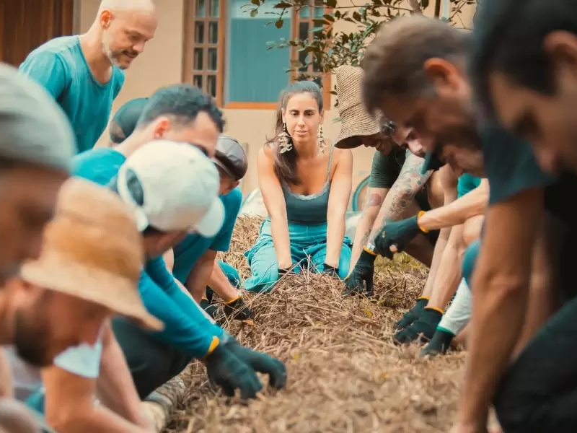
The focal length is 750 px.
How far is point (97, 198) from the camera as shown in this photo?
1.27m

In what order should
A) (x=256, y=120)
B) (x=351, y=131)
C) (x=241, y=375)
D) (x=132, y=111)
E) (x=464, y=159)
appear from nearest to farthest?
(x=464, y=159), (x=241, y=375), (x=132, y=111), (x=351, y=131), (x=256, y=120)

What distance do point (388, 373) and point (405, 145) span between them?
72 cm

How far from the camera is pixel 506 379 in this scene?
1.33m

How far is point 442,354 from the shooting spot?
2218 mm

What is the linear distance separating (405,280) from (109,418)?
229 cm

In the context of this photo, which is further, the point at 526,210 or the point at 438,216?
the point at 438,216

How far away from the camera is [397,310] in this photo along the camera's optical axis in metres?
2.98

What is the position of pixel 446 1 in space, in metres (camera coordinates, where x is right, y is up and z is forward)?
(0.76, 1.03, 3.59)

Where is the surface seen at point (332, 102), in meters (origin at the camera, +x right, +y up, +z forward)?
(0.39, 1.00, 6.59)

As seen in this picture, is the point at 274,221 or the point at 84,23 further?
the point at 84,23

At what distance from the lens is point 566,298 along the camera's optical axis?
1.52 metres

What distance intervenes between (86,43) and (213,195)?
164cm

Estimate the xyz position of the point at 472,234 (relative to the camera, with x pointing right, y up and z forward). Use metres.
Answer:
(0.61, -0.06, 2.46)

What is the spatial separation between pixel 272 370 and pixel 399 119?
763 mm

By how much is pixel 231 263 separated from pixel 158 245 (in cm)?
268

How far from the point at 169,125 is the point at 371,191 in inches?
70.7

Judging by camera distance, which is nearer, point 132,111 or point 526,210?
point 526,210

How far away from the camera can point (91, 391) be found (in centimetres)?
144

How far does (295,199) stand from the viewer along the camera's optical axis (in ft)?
12.7

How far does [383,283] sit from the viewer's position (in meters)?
3.50

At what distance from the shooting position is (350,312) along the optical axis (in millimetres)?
2762

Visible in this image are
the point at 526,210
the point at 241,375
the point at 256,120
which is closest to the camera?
the point at 526,210
